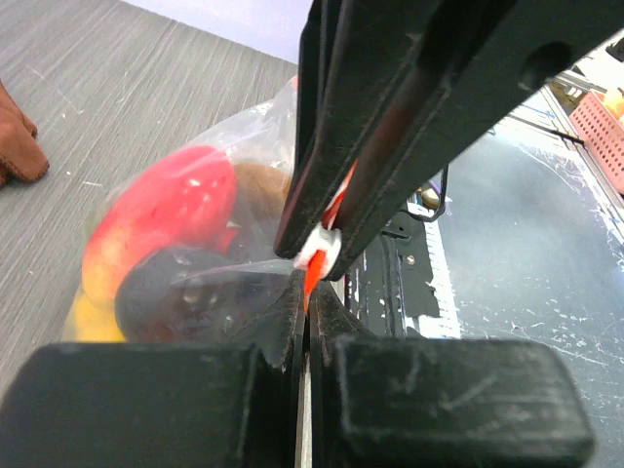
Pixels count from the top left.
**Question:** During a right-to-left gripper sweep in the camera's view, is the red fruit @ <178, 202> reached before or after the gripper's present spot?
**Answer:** after

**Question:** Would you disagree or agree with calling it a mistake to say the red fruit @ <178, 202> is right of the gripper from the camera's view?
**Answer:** agree

